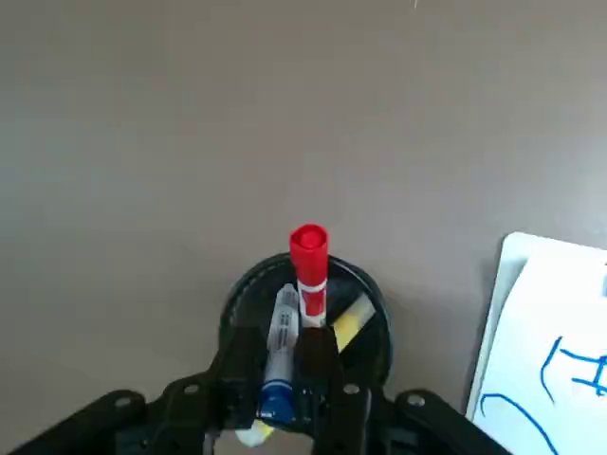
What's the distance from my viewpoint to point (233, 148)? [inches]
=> It's about 12.0 inches away.
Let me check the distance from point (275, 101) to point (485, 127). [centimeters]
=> 16.2 centimeters
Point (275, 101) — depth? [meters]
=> 0.302 meters or so.
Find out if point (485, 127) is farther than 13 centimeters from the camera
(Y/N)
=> Y.
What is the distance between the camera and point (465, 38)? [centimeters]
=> 27.3 centimeters from the camera.
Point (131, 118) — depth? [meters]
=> I'd say 0.330 meters.
